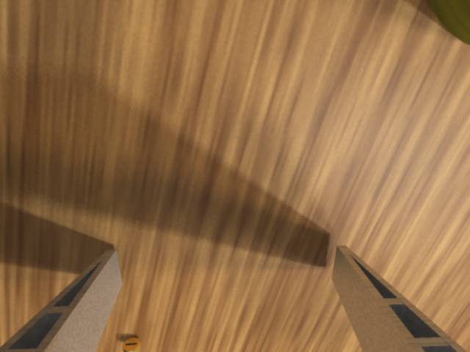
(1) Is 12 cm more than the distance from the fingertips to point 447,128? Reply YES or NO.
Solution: YES
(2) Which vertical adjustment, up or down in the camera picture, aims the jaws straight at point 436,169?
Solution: Up
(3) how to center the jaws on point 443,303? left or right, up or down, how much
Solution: Right: 7.8 cm and down: 2.4 cm
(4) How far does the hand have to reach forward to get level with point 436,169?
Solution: 0.5 cm
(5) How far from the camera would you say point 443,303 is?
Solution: 10.5 cm
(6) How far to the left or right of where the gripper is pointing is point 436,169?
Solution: Right: 6.2 cm
